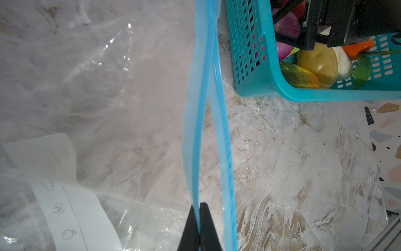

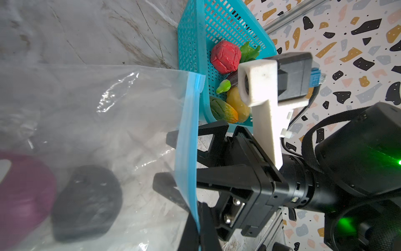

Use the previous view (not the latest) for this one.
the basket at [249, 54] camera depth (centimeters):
19.0
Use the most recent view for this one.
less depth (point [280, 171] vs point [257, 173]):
point [257, 173]
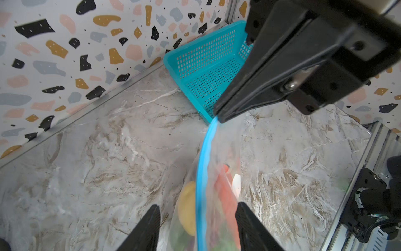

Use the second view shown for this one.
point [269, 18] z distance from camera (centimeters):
54.9
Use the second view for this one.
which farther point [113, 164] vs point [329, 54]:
point [329, 54]
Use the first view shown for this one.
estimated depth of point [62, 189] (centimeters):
15.3
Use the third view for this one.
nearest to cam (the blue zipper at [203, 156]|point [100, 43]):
blue zipper at [203, 156]
